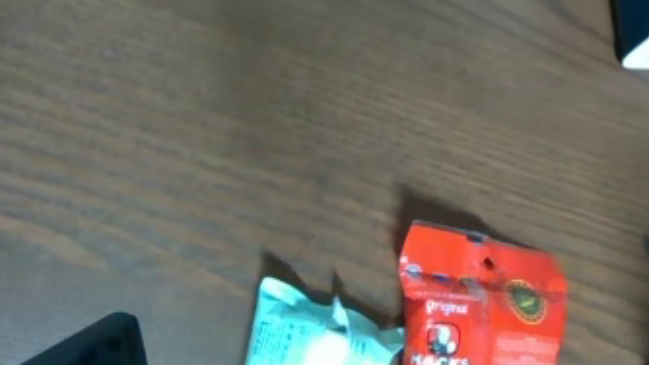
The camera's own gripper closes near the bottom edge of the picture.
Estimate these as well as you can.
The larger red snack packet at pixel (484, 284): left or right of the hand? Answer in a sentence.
The side of the gripper that the larger red snack packet at pixel (484, 284) is on is the right.
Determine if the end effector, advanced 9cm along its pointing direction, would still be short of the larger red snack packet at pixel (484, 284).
yep
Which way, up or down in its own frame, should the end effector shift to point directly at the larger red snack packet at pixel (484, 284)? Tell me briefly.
Shift down.
